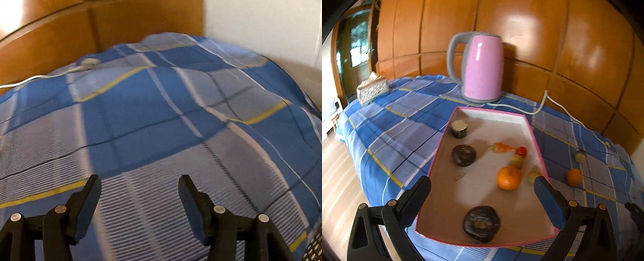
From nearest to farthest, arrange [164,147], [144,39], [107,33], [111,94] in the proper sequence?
[164,147], [111,94], [107,33], [144,39]

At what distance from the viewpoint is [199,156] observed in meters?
0.167

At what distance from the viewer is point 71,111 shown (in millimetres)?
228

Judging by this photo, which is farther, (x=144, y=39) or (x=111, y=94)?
(x=144, y=39)

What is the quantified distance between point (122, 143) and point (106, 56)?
30.1 cm

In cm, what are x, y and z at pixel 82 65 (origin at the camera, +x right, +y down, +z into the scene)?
(-16.8, -14.6, 30.5)

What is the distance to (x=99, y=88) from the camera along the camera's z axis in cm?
25.2

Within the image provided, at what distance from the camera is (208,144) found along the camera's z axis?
178 millimetres

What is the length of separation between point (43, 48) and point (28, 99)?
17.4cm

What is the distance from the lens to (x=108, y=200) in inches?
5.26

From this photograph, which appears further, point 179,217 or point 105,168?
point 105,168

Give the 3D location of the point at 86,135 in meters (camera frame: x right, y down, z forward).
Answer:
(-0.095, 0.006, 0.193)

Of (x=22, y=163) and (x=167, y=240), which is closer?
(x=167, y=240)

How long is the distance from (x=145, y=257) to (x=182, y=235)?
0.112 feet

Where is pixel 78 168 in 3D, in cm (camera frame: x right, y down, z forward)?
(-9.0, 4.2, 15.8)

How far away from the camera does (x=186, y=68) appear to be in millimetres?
307

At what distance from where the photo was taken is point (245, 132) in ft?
0.539

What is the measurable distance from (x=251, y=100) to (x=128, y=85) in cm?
19.1

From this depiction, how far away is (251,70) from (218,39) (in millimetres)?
250

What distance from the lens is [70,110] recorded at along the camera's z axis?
0.230 m

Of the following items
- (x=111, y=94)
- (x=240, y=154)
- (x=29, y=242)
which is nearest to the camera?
(x=29, y=242)

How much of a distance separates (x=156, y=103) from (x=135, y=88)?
0.042 metres

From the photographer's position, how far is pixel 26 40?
269mm
